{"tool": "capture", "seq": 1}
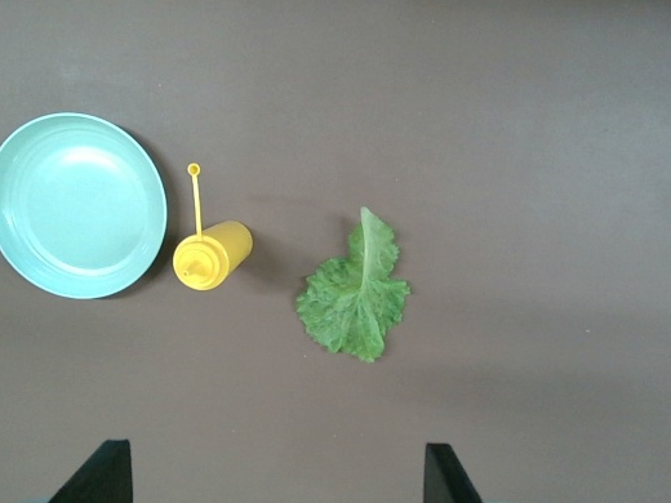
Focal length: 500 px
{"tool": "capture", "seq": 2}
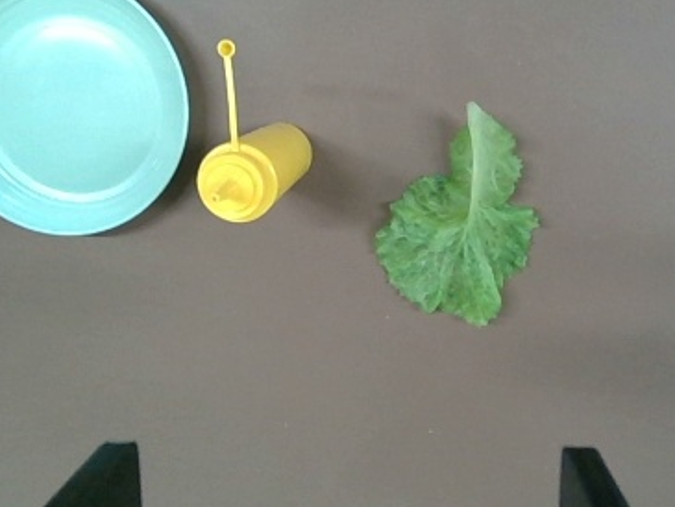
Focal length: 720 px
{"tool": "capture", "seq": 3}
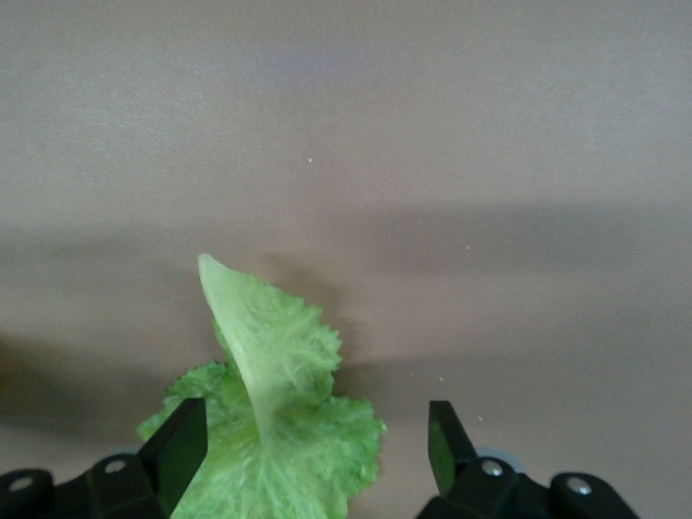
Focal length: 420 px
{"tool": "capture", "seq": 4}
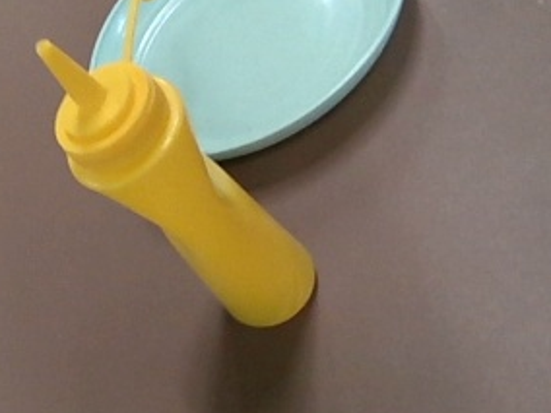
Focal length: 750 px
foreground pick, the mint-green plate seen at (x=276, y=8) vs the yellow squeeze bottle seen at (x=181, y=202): The yellow squeeze bottle.
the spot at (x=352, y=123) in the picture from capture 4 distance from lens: 15.5 in.
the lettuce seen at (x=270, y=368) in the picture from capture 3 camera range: 6.5 in.
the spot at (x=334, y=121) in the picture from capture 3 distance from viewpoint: 6.9 in.
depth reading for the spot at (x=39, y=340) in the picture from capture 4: 15.8 in.
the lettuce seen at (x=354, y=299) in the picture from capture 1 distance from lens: 21.5 in.
